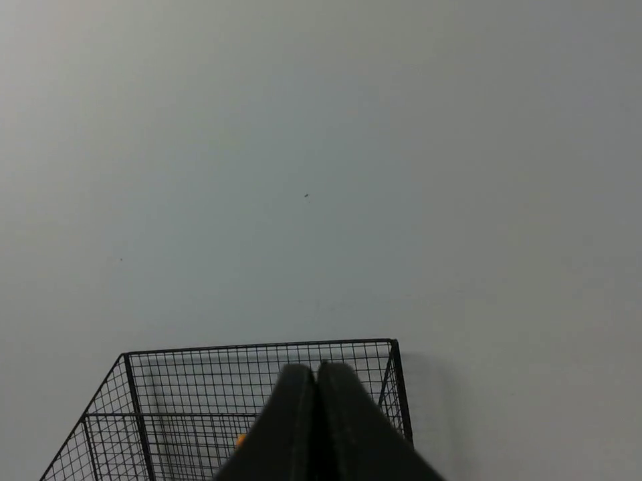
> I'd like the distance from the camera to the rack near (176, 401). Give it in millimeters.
Around 697 mm.
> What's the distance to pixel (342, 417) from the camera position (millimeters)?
Around 92 mm.
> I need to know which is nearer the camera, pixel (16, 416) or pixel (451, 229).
Pixel (451, 229).
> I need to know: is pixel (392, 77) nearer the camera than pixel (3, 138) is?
Yes.
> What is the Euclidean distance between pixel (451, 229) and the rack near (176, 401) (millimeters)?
Around 379 mm.
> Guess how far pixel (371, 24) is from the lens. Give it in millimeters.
Around 525 mm.
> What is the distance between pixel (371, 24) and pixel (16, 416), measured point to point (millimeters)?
Around 693 mm.
